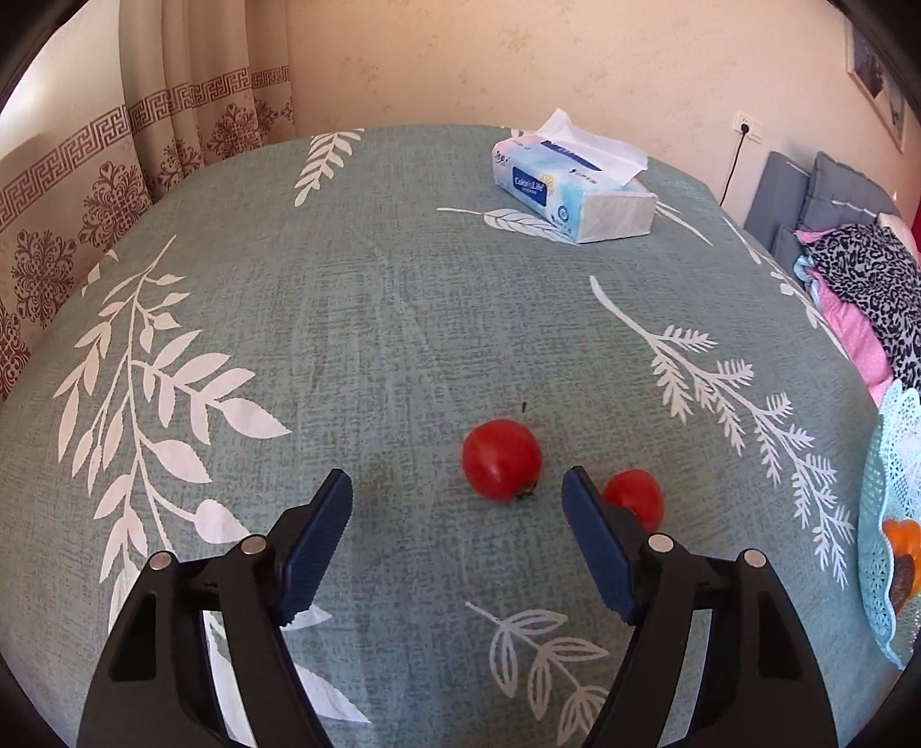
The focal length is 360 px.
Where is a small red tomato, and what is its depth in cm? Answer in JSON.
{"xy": [500, 458], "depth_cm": 11.4}
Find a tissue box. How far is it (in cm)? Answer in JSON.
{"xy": [561, 185], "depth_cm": 21.7}
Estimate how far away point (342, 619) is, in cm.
9.6
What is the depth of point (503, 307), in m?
0.19
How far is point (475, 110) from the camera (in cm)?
78.2
